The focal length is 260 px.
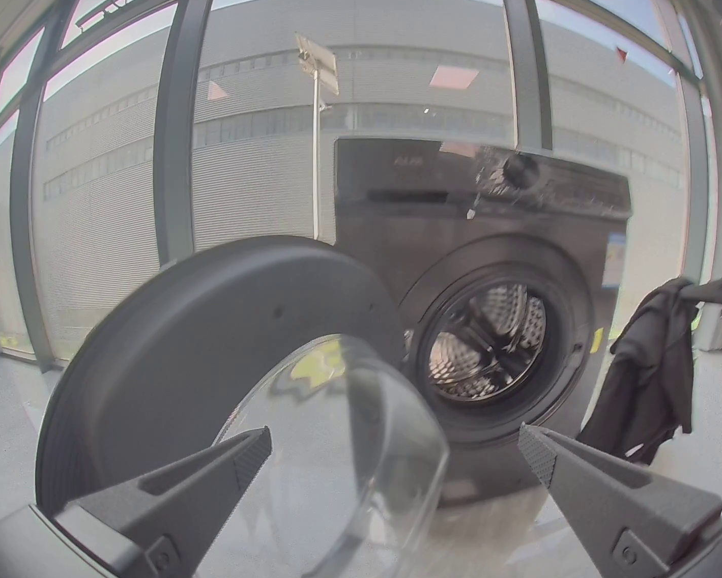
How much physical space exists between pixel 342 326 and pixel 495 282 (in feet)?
0.998

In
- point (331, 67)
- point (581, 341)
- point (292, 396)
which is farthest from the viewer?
point (331, 67)

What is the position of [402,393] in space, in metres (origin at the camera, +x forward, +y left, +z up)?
(0.269, -0.044, -0.112)

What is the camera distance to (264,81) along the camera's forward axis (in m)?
0.918

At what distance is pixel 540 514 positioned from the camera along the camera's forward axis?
46.4 centimetres

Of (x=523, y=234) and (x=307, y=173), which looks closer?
(x=523, y=234)

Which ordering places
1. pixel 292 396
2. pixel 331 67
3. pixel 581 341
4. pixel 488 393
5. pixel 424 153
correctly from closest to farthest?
pixel 292 396, pixel 424 153, pixel 581 341, pixel 488 393, pixel 331 67

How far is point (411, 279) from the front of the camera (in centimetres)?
41.5

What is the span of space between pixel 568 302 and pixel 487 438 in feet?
1.125

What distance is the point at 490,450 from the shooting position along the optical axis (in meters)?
0.498

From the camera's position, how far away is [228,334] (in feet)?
0.468

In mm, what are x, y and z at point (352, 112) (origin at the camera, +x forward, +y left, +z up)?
(925, 46, 688)

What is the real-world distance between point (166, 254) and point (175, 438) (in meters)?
1.090

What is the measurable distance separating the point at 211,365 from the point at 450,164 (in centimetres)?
39.4

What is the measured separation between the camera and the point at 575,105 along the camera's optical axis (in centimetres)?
81.4

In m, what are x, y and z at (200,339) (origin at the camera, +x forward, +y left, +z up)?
(0.127, 0.085, -0.026)

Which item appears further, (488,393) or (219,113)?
(219,113)

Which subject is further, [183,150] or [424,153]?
[183,150]

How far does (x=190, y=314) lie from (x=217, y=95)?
1.301 meters

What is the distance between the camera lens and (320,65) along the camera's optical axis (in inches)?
35.18

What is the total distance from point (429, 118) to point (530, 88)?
17.90 inches

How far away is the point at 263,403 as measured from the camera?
165mm

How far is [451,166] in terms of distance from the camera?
0.367 m
